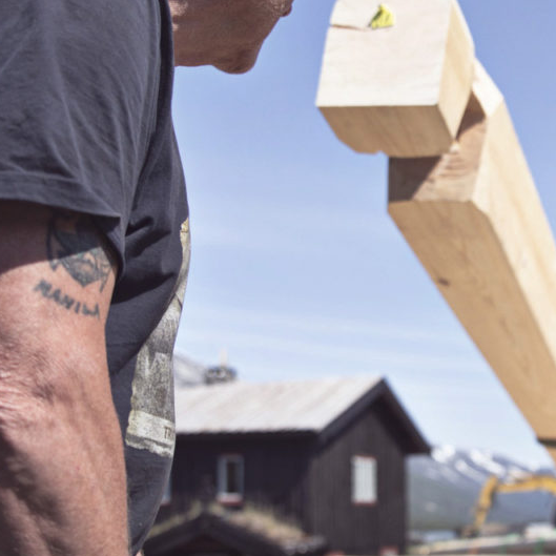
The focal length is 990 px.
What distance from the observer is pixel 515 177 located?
8.44 feet

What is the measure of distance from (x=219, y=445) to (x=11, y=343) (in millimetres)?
22747

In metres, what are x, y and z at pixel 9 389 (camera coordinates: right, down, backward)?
(-0.28, 0.12, -1.06)

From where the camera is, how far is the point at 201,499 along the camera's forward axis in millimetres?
23203

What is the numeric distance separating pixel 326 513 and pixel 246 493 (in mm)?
1914

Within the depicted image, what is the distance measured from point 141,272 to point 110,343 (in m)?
0.10

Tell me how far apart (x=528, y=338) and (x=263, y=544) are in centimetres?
1852

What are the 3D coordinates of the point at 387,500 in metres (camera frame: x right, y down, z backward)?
(2.82, 5.74, -25.34)

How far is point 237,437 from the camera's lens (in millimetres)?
23261

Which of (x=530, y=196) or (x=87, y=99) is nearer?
(x=87, y=99)

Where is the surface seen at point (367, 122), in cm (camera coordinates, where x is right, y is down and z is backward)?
(20, -34, -215)

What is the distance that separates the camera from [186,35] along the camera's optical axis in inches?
61.2

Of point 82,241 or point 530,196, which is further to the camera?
point 530,196

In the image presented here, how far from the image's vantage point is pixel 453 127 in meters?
2.18

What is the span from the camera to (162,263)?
1309mm

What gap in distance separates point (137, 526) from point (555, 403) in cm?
216

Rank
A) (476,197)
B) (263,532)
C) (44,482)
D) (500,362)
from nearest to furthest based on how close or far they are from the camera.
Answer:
(44,482), (476,197), (500,362), (263,532)

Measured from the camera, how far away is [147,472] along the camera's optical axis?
58.0 inches

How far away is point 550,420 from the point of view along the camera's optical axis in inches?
133

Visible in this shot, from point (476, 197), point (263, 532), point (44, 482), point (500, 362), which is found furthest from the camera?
point (263, 532)

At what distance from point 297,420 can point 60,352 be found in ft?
72.5

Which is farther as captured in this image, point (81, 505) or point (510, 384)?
point (510, 384)

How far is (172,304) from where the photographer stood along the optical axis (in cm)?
155
